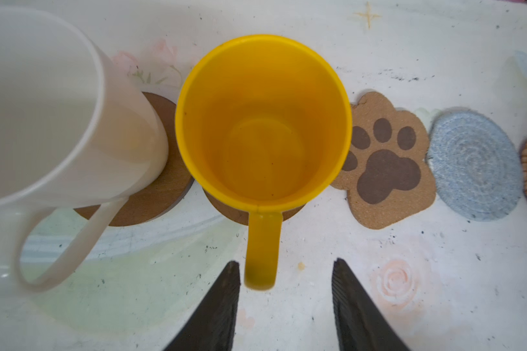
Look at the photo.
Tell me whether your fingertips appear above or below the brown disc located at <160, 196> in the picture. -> below
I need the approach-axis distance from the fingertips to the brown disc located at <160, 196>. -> 0.085 m
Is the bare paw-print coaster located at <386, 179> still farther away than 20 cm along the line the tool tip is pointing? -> no
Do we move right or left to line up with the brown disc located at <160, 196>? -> left
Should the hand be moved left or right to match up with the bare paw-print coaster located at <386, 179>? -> right
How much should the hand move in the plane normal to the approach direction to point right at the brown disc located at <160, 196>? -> 0.103 m left and 0.025 m down
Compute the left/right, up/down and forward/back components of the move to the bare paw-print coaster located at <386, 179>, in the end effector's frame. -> 0.098 m right, 0.029 m down and 0.113 m forward
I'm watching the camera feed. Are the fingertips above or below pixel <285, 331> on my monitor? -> above
